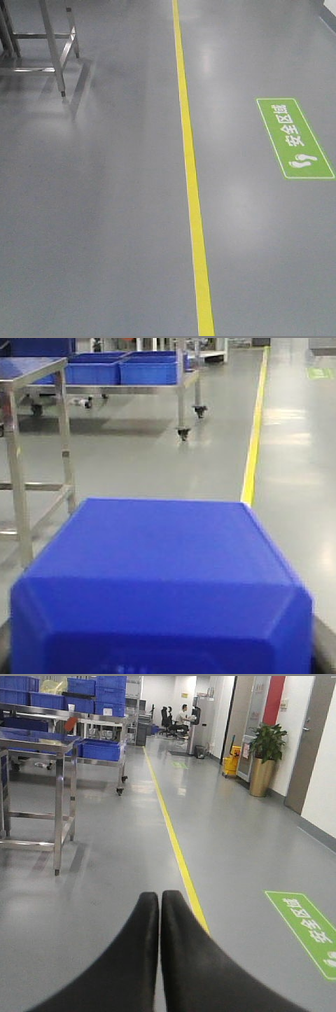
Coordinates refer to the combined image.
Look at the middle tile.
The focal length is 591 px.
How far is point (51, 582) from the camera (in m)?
0.089
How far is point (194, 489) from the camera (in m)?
3.210
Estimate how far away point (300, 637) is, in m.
0.087
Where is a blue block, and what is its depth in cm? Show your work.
Pixel: (157, 558)
Edge pixels: (10, 652), (311, 652)
Size in pixels = 311 - 10 = 301 px
True size ≈ 4.6 cm
Depth = focal length × true size / size in pixels = 591 × 4.6 / 301 = 9.0 cm
